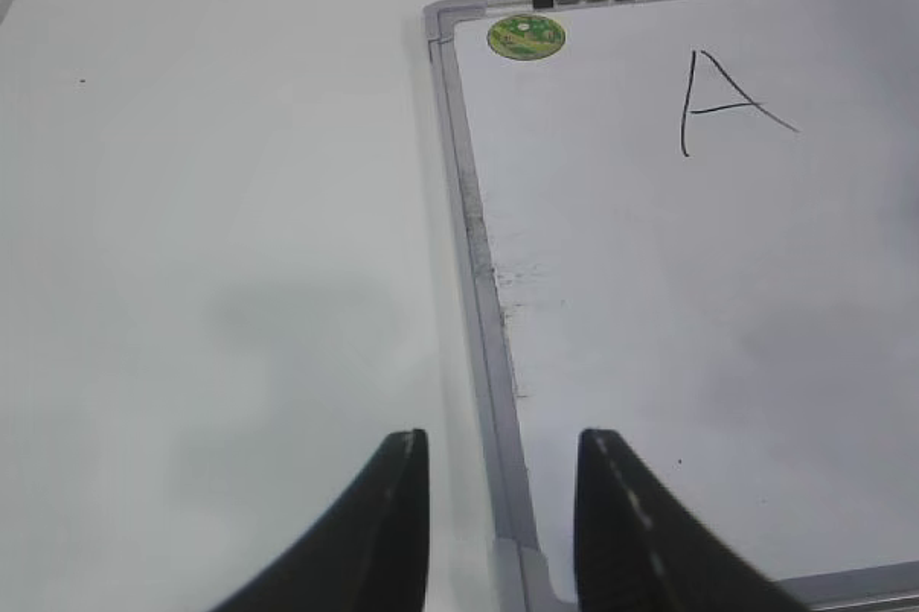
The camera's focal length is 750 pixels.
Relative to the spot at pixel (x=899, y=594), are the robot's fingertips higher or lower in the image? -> higher
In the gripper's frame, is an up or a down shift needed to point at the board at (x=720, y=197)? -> down
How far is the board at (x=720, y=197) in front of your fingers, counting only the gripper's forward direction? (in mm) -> 319 mm
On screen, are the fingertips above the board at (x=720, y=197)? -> no
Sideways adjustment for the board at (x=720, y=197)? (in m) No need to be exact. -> 0.13 m right
